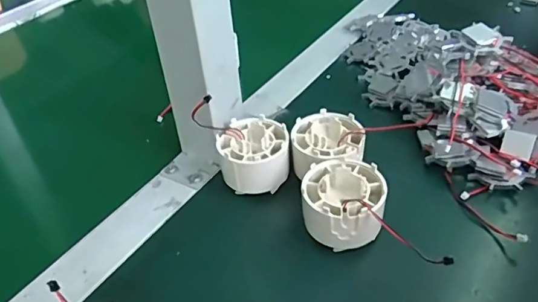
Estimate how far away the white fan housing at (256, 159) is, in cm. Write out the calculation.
Edge pixels: (252, 117), (252, 194)
True span ≈ 5.7 cm
Span in pixels = 194 − 117 = 77 px
Focal length ≈ 470 px
Depth = focal length × true span / span in pixels = 470 × 5.7 / 77 = 34.8 cm
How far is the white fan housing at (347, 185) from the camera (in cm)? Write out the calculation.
Edge pixels: (343, 159), (343, 251)
True span ≈ 5.9 cm
Span in pixels = 251 − 159 = 92 px
Depth = focal length × true span / span in pixels = 470 × 5.9 / 92 = 30.1 cm
